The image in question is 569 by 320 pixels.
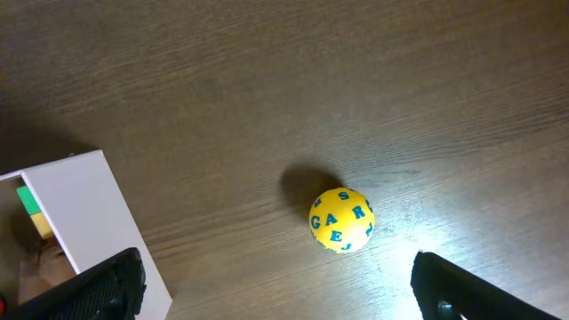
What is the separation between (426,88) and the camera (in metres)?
0.318

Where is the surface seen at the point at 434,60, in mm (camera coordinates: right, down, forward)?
(167, -108, 313)

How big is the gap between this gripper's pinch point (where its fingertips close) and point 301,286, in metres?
0.272

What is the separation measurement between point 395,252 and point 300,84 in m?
0.227

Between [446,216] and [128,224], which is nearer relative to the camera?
[128,224]

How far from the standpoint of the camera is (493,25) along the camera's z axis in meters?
0.314

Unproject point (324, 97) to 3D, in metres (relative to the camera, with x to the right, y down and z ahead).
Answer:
(0.045, -0.066, 0.307)

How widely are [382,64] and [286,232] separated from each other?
21.2 centimetres

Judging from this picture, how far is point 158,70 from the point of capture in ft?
0.938

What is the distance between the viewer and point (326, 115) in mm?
310

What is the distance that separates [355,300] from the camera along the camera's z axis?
1.148 feet

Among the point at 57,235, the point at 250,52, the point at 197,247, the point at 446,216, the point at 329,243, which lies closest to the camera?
the point at 57,235

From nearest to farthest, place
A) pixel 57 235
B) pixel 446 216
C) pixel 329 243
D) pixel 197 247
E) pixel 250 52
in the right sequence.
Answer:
pixel 57 235
pixel 329 243
pixel 250 52
pixel 197 247
pixel 446 216

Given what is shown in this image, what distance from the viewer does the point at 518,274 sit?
36.9 cm

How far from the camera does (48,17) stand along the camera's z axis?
0.881ft

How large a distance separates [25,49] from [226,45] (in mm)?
188

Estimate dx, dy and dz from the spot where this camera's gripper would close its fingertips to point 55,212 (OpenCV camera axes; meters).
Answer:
(-0.174, 0.007, 0.125)

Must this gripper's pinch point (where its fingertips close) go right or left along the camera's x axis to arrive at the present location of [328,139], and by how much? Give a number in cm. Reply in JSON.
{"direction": "right", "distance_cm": 5.1}

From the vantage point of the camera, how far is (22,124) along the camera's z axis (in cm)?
28.0

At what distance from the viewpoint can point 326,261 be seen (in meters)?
0.338

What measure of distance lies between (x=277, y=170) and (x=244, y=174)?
0.037m

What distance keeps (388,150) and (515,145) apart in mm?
159

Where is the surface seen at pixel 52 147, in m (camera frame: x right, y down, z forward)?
(-0.230, -0.012, 0.286)

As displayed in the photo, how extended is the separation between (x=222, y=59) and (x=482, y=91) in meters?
0.291

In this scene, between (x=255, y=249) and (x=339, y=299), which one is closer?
(x=255, y=249)

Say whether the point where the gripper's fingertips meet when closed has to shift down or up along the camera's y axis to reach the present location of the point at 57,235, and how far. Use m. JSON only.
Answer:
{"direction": "down", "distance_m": 0.023}

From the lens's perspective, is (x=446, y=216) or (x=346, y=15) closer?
(x=346, y=15)
